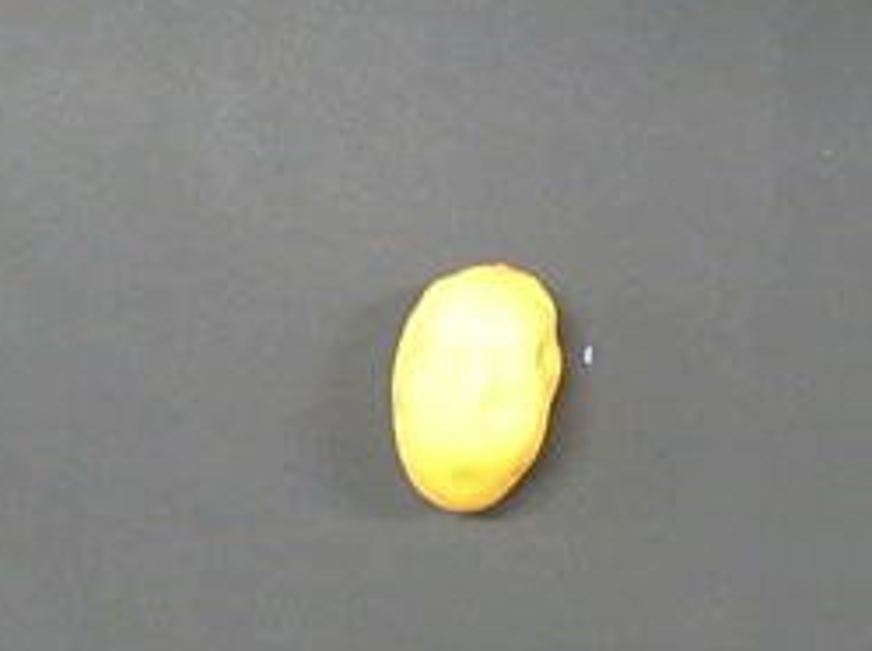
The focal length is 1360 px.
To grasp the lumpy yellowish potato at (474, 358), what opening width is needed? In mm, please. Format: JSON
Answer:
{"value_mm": 60}
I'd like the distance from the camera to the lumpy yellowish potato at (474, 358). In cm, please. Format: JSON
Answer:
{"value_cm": 49.1}
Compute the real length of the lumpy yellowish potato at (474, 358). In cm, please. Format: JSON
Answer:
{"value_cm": 9.2}
